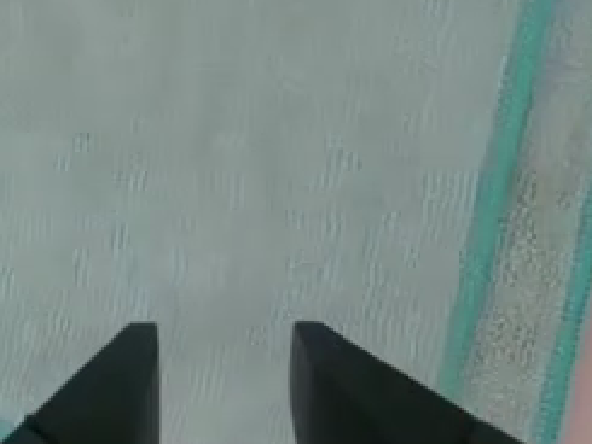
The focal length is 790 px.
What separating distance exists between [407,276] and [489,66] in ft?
0.18

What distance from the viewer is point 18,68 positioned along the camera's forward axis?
0.20 meters

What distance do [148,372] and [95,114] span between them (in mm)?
125

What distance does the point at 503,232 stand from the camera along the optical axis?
0.656 feet

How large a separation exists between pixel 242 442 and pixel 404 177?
81mm

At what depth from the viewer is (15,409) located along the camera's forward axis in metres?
0.21

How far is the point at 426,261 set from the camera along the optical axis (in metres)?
0.20

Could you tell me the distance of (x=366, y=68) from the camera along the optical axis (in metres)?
0.20

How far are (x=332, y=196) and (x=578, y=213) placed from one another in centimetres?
5.7

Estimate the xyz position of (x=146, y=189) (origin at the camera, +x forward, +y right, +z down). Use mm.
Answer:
(200, -39, -8)

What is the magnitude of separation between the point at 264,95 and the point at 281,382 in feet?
0.24

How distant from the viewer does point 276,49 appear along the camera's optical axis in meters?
0.20

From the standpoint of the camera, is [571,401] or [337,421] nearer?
[337,421]

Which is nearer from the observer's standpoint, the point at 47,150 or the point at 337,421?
the point at 337,421

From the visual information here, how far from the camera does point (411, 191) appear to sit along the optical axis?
19.9cm

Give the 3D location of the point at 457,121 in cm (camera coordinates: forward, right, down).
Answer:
(19.7, 3.8, -2.4)

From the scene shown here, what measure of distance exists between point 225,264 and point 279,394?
0.121 ft

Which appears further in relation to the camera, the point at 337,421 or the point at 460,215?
the point at 460,215

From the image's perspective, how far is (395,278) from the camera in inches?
7.95

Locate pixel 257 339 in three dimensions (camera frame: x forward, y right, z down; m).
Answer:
(0.204, -0.011, 0.030)

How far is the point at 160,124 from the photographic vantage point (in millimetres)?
198
